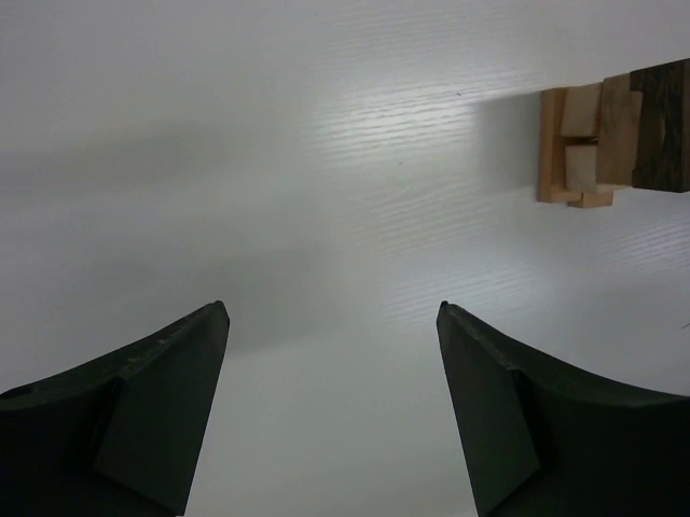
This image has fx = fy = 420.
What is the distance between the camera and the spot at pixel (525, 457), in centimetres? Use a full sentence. The spot at pixel (525, 457) sits 7.5 cm from the camera.
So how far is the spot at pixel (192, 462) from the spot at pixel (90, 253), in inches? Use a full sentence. A straight line from the spot at pixel (192, 462) to the spot at pixel (90, 253) would be 7.6 in long.
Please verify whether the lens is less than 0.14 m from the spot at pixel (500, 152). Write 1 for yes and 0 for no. 0
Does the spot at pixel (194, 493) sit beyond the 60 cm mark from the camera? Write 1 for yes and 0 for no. 0
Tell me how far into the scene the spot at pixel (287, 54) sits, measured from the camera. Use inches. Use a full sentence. The distance from the camera to the spot at pixel (287, 54) is 9.8 in.
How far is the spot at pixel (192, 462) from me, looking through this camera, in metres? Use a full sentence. The spot at pixel (192, 462) sits 0.117 m from the camera.
